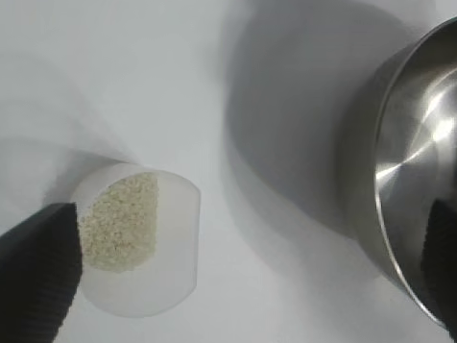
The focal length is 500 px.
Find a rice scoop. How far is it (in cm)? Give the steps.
Pixel: (141, 240)
Edge pixels: (119, 180), (119, 272)
Span in the image = 272 - 180 = 92 px
Actual span ≈ 5.6 cm
Distance from the camera = focal length * actual span / span in the image = 500 * 5.6 / 92 = 30.4 cm
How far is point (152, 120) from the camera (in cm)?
32.2
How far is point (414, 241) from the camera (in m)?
0.376
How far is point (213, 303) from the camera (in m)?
0.349
